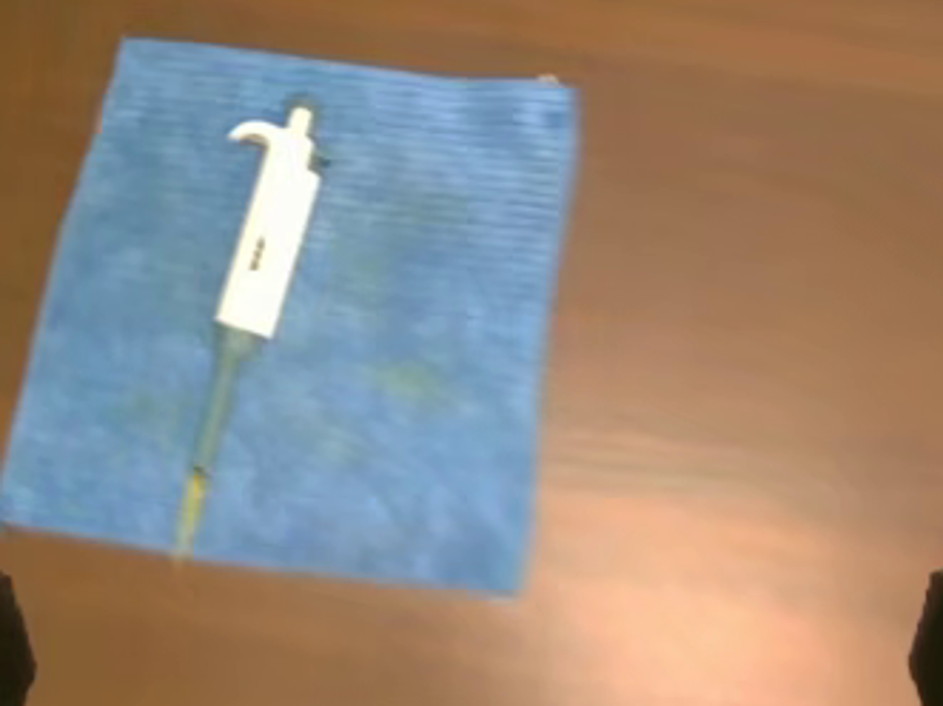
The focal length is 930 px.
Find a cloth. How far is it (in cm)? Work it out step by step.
Position in the image: (374, 476)
Edge pixels: (49, 284), (545, 340)
Apparent size = sqrt((545 - 49)^2 + (340 - 284)^2) = 499 px
Real size ≈ 29.0 cm
Distance = focal length * real size / apparent size = 930 * 29.0 / 499 = 54.0 cm
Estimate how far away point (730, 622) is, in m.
0.492
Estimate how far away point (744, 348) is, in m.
0.533
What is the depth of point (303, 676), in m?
0.485
